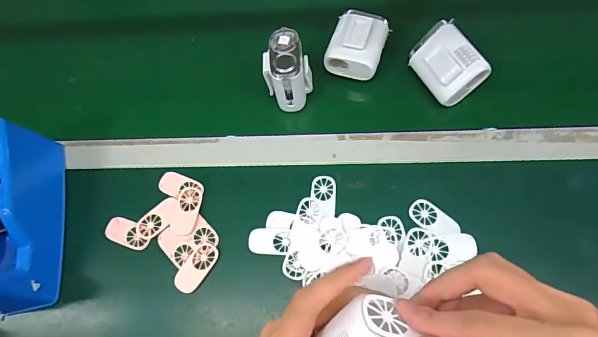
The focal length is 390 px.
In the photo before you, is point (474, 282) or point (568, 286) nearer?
point (474, 282)

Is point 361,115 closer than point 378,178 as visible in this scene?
No

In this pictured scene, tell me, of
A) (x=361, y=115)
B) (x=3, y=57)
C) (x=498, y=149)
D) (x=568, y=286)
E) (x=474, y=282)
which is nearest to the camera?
(x=474, y=282)

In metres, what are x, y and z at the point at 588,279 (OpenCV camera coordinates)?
(0.304, 0.117, 0.409)

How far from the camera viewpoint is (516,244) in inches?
16.85

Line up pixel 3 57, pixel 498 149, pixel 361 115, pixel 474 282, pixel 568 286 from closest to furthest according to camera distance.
pixel 474 282 → pixel 568 286 → pixel 498 149 → pixel 361 115 → pixel 3 57

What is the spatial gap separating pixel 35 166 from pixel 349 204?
1.216 feet

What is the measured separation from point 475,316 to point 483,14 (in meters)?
0.875

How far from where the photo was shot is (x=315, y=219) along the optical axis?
442 mm

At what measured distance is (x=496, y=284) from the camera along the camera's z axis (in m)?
0.227

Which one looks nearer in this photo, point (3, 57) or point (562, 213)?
point (562, 213)

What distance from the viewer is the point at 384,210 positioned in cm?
45.2

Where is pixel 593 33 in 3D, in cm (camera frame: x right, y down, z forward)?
(60.4, -27.6, 79.9)

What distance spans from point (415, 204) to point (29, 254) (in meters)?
0.428

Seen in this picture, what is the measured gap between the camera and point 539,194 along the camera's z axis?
1.433 ft

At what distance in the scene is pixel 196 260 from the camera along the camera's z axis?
44.4cm

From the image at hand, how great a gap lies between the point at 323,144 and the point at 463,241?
19.4 cm

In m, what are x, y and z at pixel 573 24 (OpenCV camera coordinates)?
(0.575, -0.301, 0.818)

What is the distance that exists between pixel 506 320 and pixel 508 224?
0.261 metres

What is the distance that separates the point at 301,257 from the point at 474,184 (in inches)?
8.56

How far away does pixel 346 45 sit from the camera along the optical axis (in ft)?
1.595

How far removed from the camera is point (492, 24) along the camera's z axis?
2.954 feet

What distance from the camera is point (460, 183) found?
45.6 centimetres
